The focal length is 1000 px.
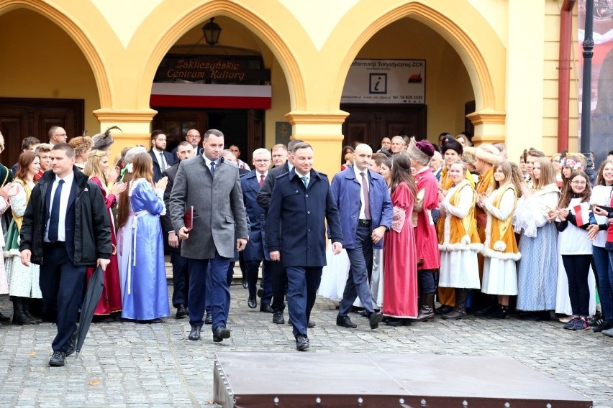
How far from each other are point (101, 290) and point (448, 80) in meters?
12.2

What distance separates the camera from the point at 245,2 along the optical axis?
15094 millimetres

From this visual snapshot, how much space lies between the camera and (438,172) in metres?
12.1

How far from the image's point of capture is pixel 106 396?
6852 mm

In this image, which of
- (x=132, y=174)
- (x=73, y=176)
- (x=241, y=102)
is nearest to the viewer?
(x=73, y=176)

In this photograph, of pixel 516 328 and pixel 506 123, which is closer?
pixel 516 328

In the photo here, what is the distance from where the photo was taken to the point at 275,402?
5.45m

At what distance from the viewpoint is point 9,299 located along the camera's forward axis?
11406 mm

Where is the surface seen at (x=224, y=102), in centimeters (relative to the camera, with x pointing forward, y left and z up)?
(1831, 151, 187)

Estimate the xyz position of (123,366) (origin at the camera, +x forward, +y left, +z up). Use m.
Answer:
(7.93, 1.46, -1.30)

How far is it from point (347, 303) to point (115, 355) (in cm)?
269

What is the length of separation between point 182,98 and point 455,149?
24.9ft

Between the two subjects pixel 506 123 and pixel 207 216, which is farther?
pixel 506 123

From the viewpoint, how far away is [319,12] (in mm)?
15312

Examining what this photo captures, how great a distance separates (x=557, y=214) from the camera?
10477mm

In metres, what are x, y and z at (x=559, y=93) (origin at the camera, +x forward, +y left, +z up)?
(15.50, -3.93, 1.72)

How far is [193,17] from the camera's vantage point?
15062mm

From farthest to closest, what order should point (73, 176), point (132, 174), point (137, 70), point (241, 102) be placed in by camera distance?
point (241, 102) > point (137, 70) > point (132, 174) > point (73, 176)

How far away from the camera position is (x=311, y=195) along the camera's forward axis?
9078mm

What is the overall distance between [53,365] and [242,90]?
441 inches

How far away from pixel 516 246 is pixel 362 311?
6.09 ft

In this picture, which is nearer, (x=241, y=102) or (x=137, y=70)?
(x=137, y=70)

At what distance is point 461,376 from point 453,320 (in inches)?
189
